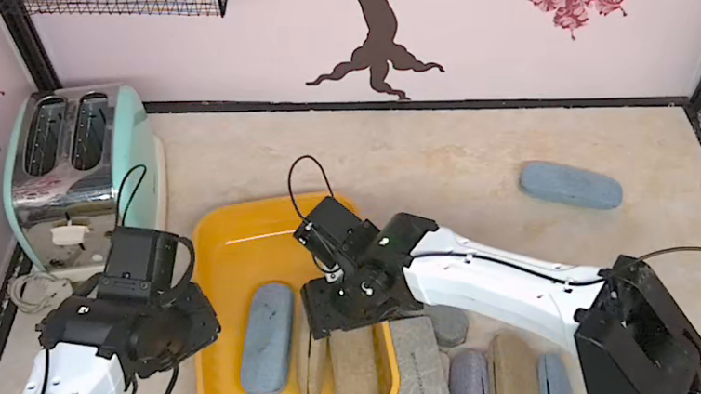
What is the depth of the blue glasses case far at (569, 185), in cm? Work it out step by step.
Endpoints: (518, 172), (620, 198)
Actual span ≈ 16.3 cm
Span in the image = sqrt((620 - 518)^2 + (198 - 172)^2) = 105 px
Focal length ≈ 670 px
Distance from the camera = focal length * actual span / span in the image = 670 * 16.3 / 105 = 104.0 cm
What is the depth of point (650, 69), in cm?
130.5
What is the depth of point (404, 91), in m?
1.260
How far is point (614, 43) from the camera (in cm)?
119.0
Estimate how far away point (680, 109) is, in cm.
125.2
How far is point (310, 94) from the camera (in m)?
1.261
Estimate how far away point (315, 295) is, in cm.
80.6
